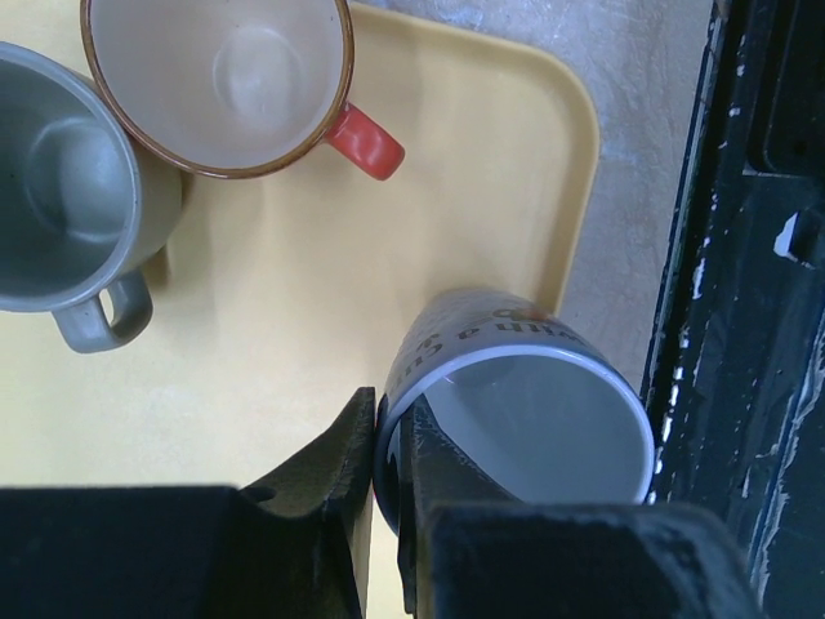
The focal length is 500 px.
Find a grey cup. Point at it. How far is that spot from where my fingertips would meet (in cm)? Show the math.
Where the fingertips would meet: pixel (391, 398), depth: about 14.8 cm
Grey cup: pixel (90, 205), depth: about 17.1 cm
Forward = object depth - fingertip depth = 17.1 - 14.8 = 2.3 cm
Right of the fingertips: about -10.5 cm
Down from the fingertips: about -6.2 cm
Straight-line distance = sqrt(forward^2 + right^2 + down^2) = sqrt(2.3^2 + (-10.5)^2 + (-6.2)^2) = 12.4 cm
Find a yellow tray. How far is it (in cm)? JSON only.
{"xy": [293, 277], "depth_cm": 19.3}
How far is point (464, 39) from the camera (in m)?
0.173
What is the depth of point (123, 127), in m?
0.126
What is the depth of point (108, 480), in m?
0.204
